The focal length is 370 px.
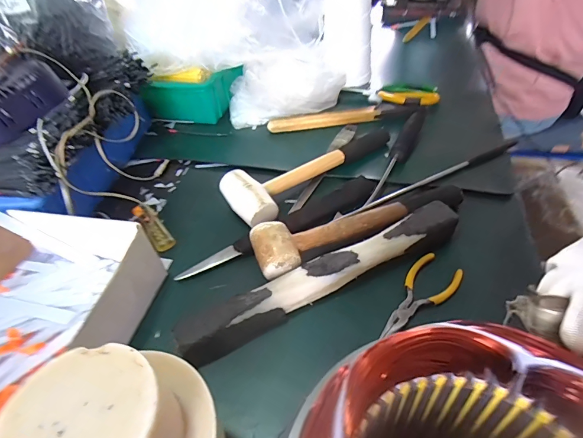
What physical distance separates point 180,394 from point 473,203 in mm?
403

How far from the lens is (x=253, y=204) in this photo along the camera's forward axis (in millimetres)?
445

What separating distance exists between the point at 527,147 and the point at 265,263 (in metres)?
0.973

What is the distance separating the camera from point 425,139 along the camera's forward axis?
24.56 inches

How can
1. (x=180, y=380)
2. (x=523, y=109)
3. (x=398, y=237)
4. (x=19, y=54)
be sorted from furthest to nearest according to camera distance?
(x=523, y=109), (x=19, y=54), (x=398, y=237), (x=180, y=380)

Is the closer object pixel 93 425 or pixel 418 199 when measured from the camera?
pixel 93 425

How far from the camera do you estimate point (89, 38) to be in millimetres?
558

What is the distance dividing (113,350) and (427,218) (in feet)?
1.084

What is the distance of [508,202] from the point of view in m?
0.473

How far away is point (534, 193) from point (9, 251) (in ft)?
3.652

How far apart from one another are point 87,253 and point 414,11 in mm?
967

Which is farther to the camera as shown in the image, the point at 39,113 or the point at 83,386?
the point at 39,113

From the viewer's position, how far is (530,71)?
3.179 ft

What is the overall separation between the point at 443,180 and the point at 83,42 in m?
0.555

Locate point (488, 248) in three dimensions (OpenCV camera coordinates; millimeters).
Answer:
(224, 34, 427)

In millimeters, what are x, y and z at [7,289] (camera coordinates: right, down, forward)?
(-299, 74, 394)

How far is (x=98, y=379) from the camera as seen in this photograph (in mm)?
192

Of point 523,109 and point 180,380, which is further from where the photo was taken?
point 523,109

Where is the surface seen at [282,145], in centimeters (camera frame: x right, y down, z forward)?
(-1.5, -11.9, 60.9)

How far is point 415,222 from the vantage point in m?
0.408

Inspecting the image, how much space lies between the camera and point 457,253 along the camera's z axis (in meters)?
0.418

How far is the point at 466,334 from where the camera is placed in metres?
0.164

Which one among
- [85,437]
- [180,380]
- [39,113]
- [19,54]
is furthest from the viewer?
[19,54]
